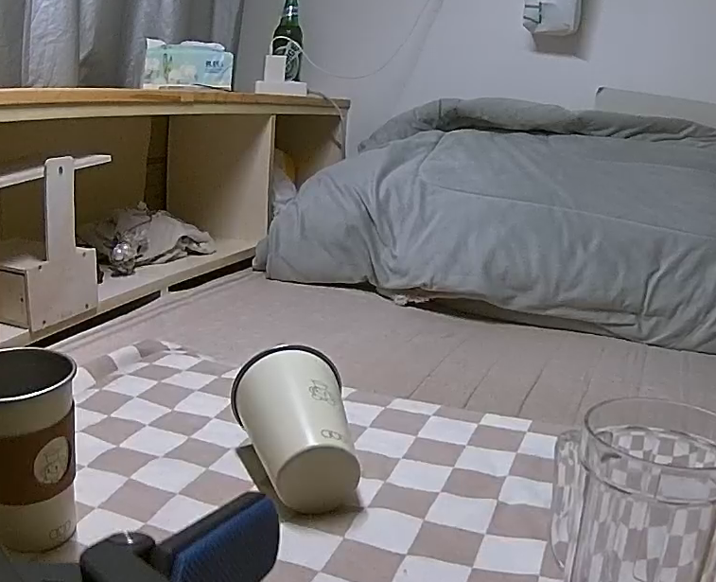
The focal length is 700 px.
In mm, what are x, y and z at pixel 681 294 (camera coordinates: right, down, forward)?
(512, 3, 1036)

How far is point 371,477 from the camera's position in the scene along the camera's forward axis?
1.597 feet

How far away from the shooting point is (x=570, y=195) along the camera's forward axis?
1.17 metres

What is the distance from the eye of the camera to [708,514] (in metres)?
0.25

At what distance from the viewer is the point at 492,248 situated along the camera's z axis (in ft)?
3.71

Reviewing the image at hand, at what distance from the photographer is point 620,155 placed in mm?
1245

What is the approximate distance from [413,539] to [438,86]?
1.29 metres

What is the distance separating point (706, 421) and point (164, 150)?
1.32m

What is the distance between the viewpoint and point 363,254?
3.946 ft

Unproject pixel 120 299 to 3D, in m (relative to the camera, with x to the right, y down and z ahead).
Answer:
(-0.345, 0.009, 0.975)

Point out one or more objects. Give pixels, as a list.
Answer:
- clear glass mug (639, 546)

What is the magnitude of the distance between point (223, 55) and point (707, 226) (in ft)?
3.05

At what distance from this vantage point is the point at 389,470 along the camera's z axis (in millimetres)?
494

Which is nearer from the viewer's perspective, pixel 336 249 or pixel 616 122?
pixel 336 249

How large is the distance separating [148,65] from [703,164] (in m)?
1.04

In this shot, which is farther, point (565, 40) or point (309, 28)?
point (309, 28)

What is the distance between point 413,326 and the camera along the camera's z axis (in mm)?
1083

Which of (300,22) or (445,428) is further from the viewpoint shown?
(300,22)
